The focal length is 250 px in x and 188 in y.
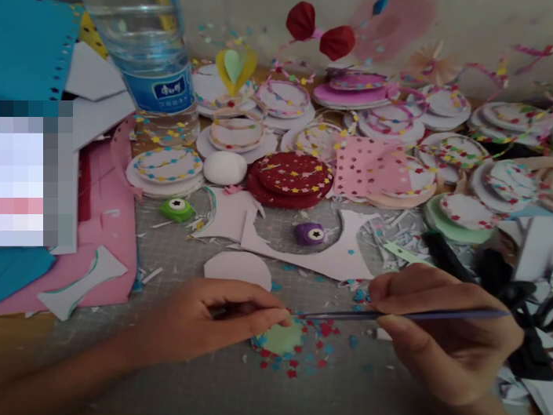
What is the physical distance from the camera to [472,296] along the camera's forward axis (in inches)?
5.18

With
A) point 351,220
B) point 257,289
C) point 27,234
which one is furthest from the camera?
point 351,220

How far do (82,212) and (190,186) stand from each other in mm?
119

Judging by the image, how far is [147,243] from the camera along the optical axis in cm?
24.0

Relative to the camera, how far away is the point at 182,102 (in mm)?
251

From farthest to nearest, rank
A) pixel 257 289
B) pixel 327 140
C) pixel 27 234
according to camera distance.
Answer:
pixel 327 140, pixel 27 234, pixel 257 289

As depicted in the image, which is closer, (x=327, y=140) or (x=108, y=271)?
(x=108, y=271)

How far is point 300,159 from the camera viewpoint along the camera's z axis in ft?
0.982

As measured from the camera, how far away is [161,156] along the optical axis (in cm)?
27.4

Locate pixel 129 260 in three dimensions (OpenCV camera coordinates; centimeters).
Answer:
(-14.5, 6.8, 22.3)

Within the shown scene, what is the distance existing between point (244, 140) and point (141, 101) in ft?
0.365

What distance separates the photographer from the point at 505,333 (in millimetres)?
133

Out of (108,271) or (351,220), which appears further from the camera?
(351,220)

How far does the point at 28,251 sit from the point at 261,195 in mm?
238

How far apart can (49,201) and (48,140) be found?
7.6 cm

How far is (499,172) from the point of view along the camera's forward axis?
0.333 metres

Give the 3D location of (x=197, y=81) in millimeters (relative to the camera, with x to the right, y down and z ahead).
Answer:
(-95, -195, 321)

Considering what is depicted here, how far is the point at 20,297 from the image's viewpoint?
189mm

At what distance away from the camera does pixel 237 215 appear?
0.884 feet

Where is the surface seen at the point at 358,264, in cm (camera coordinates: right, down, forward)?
(8.7, 8.2, 26.9)

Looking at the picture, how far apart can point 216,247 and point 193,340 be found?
127mm

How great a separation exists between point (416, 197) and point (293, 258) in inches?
6.73
